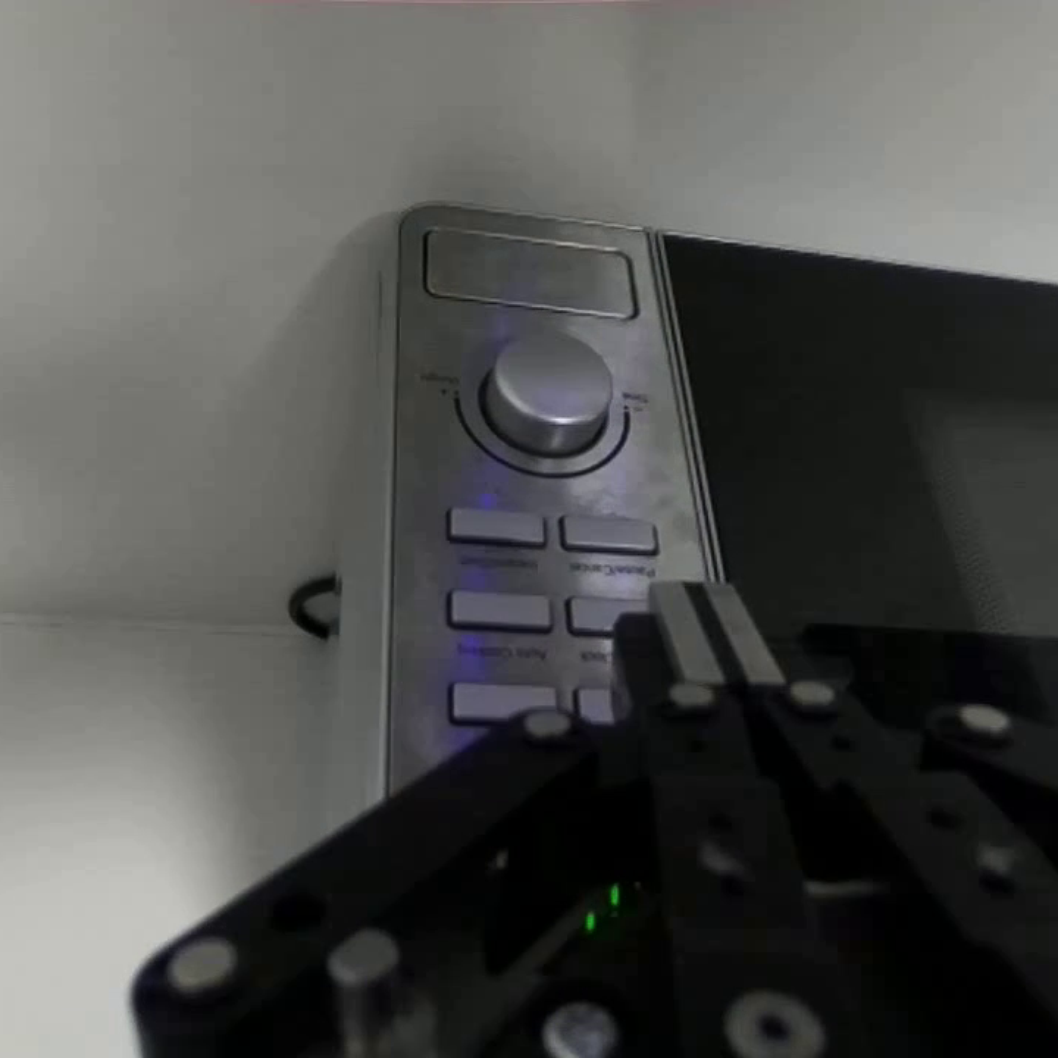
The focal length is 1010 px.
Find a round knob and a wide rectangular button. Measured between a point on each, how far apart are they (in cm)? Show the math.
Round knob: at (550, 379), depth ≈ 24.5 cm
Wide rectangular button: at (498, 612), depth ≈ 22.0 cm
Offset across the image ≈ 5.6 cm
Depth offset = 24.5 - 22.0 = 2.5 cm
Distance = sqrt(offset across the image^2 + depth offset^2) = sqrt(5.6^2 + 2.5^2) = 6.1 cm
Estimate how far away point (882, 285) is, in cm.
31.1
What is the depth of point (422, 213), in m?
0.29
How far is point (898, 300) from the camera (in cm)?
30.7
